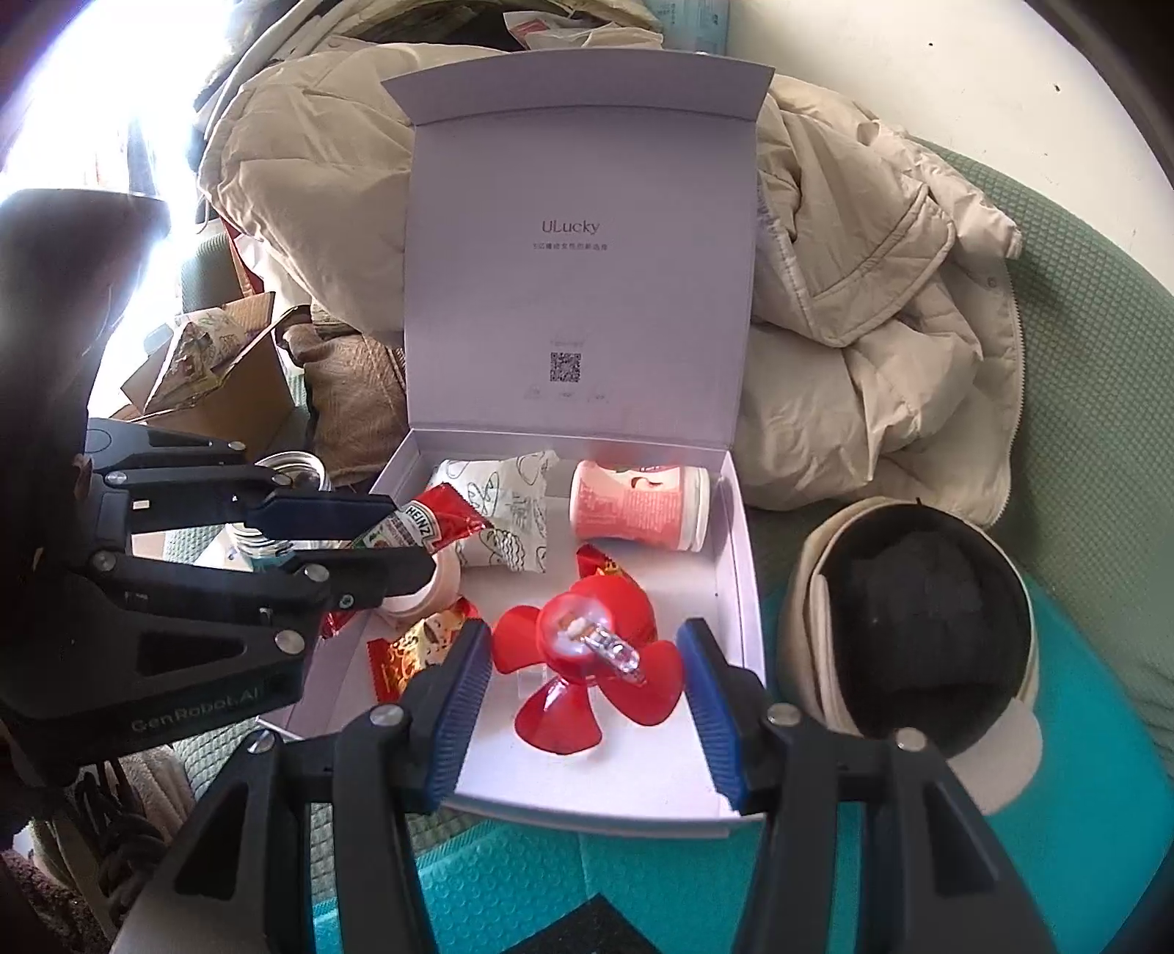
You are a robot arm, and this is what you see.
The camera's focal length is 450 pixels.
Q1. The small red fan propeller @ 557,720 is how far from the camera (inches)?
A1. Roughly 4.1 in from the viewpoint.

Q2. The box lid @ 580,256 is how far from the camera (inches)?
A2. Roughly 9.5 in from the viewpoint.

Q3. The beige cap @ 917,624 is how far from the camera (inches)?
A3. Roughly 6.9 in from the viewpoint.

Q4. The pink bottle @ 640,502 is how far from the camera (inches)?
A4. Roughly 10.4 in from the viewpoint.

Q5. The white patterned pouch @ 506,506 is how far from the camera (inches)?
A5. Roughly 10.2 in from the viewpoint.

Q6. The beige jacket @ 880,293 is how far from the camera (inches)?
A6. Roughly 10.4 in from the viewpoint.

